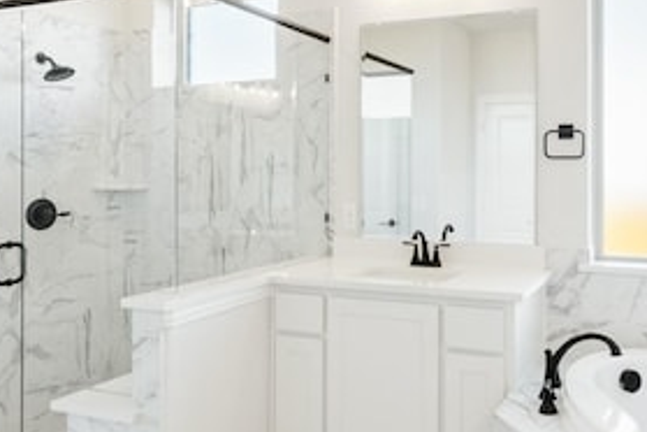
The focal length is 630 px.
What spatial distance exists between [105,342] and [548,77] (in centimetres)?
238

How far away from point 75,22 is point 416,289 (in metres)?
2.11

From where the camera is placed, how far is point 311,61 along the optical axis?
3123 millimetres

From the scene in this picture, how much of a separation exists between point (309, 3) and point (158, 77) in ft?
3.07

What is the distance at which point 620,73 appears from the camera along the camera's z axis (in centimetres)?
255

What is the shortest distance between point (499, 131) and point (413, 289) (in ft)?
2.82

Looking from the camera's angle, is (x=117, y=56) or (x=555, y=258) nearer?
(x=555, y=258)

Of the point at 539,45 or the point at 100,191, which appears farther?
the point at 100,191

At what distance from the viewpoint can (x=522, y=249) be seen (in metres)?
2.67

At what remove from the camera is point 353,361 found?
2495 mm

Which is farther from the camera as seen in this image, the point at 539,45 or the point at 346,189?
the point at 346,189

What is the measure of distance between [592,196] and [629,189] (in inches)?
7.1

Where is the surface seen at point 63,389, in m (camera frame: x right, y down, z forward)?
(-1.13, 0.77, 3.25)

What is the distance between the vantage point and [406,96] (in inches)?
116

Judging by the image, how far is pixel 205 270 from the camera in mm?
2633

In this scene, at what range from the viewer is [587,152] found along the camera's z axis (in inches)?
98.8

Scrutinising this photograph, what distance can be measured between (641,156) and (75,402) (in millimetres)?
2409

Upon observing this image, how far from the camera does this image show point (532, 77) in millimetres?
2626

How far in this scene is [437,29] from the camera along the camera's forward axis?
112 inches

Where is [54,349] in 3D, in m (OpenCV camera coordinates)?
(-1.18, 0.59, 3.24)

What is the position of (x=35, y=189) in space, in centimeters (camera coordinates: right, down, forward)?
(-126, -14, 318)
